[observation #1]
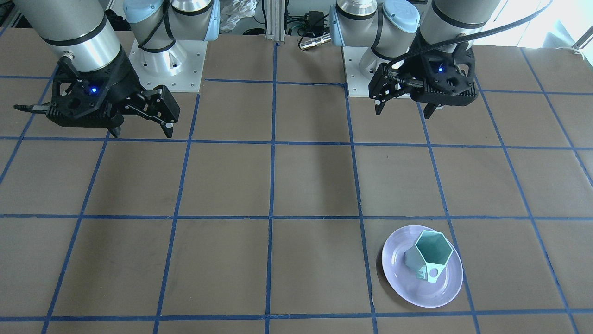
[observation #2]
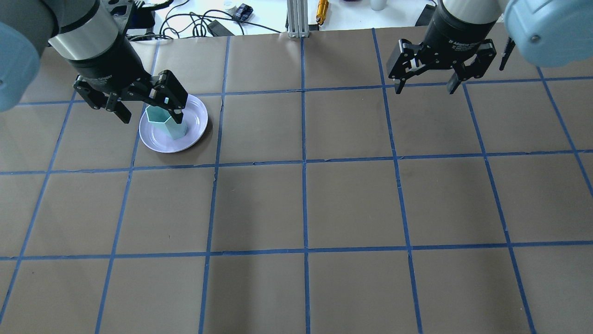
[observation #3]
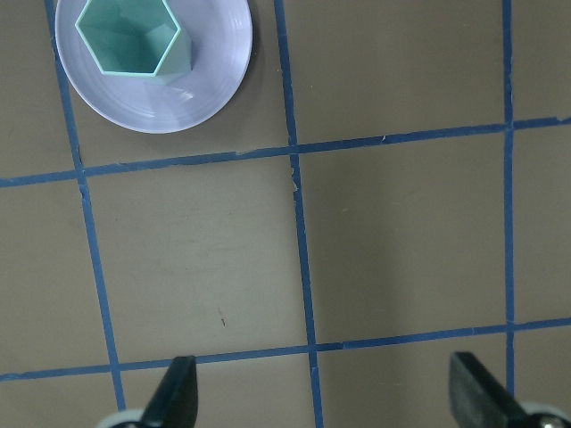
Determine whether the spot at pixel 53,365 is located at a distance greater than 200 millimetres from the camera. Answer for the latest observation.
Yes

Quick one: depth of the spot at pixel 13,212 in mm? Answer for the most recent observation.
~475 millimetres

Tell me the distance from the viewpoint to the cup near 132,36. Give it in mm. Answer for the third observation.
~426 millimetres

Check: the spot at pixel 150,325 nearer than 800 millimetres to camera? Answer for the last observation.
Yes

